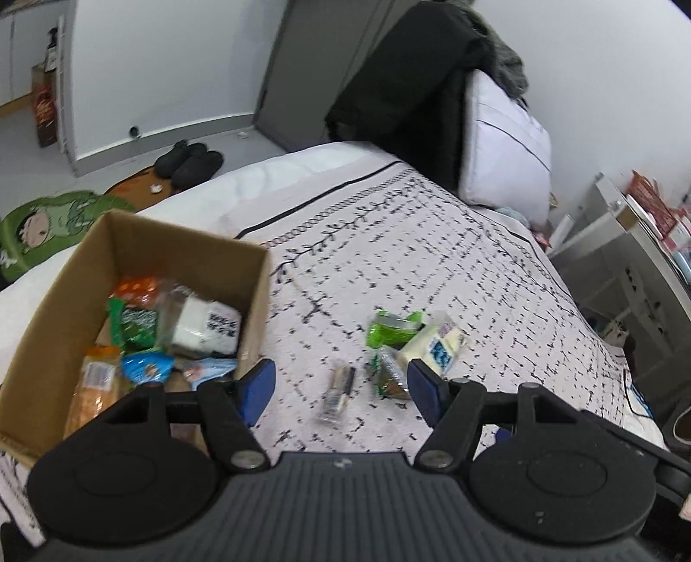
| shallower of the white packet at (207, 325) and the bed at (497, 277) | The white packet. |
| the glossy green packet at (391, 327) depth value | 31.1 cm. |
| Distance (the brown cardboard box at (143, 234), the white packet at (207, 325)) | 9.1 cm. |
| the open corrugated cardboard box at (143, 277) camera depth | 24.3 cm. |
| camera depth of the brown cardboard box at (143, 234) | 21.7 cm. |
